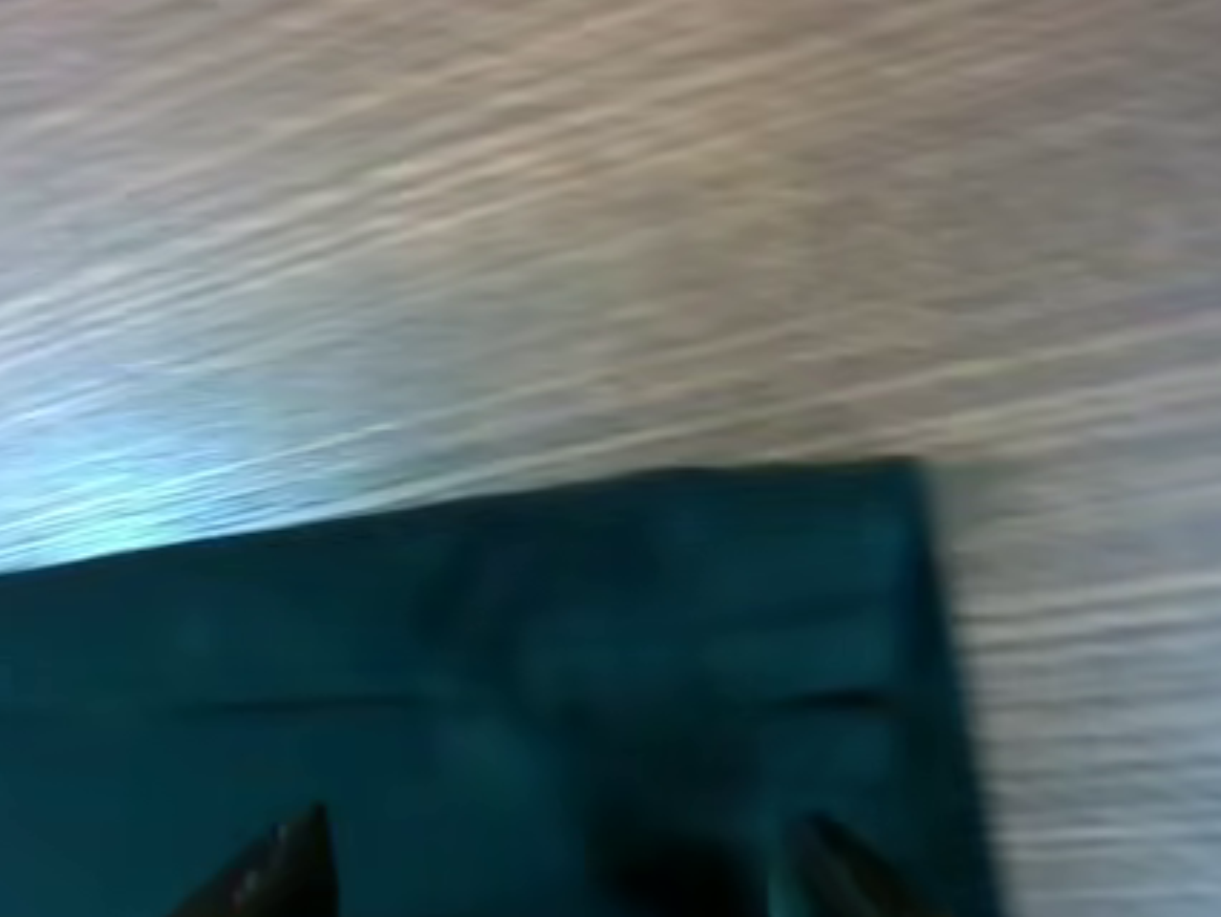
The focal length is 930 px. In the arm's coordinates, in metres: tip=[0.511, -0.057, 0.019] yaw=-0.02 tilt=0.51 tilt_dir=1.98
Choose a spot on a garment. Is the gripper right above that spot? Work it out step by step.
Garment: pixel (580, 674)
Where the gripper would land: (624, 782)
Error right in the image ≈ -0.006 m
Error up in the image ≈ 0.014 m
Image right, in the arm's axes = (cos(yaw), sin(yaw)) = (cos(-0.02), sin(-0.02)) = (1.000, -0.020)
Image up, in the arm's axes = (-sin(yaw), cos(yaw)) = (0.020, 1.000)
Move = error right * image right + error up * image up = -0.006 * (1.000, -0.020) + 0.014 * (0.020, 1.000) = (-0.006, 0.014) m
Goal = tip + move = (0.511, -0.057) + (-0.006, 0.014) = (0.505, -0.043) m
Distance to move = sqrt((-0.006)^2 + 0.014^2) = 0.015 m
Lined up (within 0.02 m)? 0.015 < 0.02, so yes
